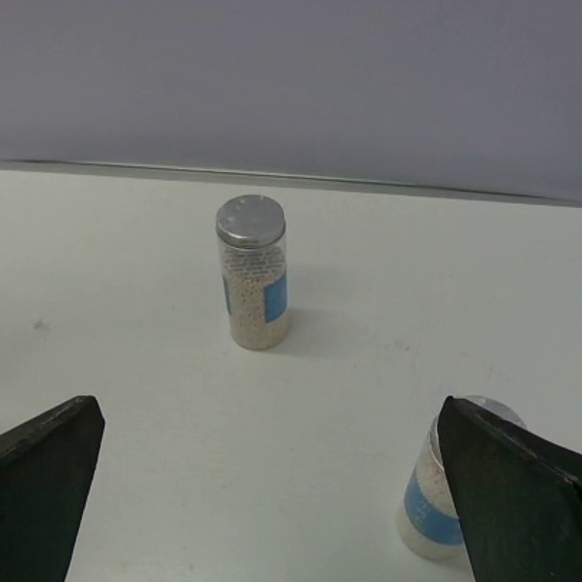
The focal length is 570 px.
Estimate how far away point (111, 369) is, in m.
0.55
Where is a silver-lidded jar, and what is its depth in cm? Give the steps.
Position in the image: (250, 220)
Edge pixels: (222, 273), (285, 271)
Span in the image = √((285 − 222)² + (273 − 271)²) = 63 px
True span ≈ 5.4 cm
Distance from the camera = focal length × true span ÷ span in the image = 570 × 5.4 ÷ 63 = 48.9 cm
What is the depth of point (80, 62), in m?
0.67
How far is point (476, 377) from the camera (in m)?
0.53
